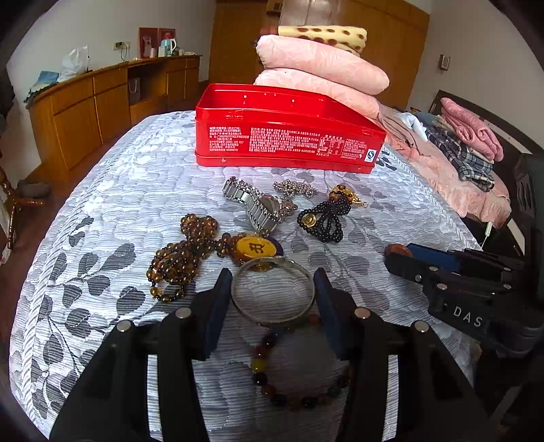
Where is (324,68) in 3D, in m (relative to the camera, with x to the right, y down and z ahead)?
(0.227, -0.695, 0.733)

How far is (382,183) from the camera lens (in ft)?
0.869

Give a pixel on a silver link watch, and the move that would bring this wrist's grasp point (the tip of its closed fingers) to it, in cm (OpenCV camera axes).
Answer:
(258, 204), offset (-1.1, -5.0, 3.3)

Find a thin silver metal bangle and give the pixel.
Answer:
(272, 294)

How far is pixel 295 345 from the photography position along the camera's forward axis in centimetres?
10.5

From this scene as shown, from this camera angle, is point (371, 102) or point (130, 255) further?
point (371, 102)

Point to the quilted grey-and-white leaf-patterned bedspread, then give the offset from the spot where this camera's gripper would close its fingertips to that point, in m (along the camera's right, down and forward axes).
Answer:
(119, 190), offset (-0.161, -0.069, 0.043)

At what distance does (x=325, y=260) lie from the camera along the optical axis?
0.154 m

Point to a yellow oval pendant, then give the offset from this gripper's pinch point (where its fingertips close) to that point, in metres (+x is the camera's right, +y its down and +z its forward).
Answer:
[255,248], offset (-0.012, -0.018, 0.013)

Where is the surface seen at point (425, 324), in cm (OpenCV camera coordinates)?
(6.2, 4.1, 6.1)

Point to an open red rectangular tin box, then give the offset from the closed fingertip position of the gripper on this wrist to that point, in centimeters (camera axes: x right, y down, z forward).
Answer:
(286, 136), offset (1.4, -13.0, 8.5)

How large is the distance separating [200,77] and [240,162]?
3.967 meters

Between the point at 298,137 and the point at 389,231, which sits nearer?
the point at 389,231

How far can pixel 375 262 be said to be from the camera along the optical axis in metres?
0.161

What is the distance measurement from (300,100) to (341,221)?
0.325 m

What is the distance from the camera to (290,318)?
107mm

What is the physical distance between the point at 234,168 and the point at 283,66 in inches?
34.31

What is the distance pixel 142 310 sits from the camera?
102mm

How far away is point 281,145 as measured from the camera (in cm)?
22.2

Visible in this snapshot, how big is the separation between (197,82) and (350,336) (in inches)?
120.91

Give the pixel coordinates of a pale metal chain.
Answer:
(296,189)

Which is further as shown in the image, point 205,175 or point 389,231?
point 205,175

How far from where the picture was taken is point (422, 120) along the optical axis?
1538mm
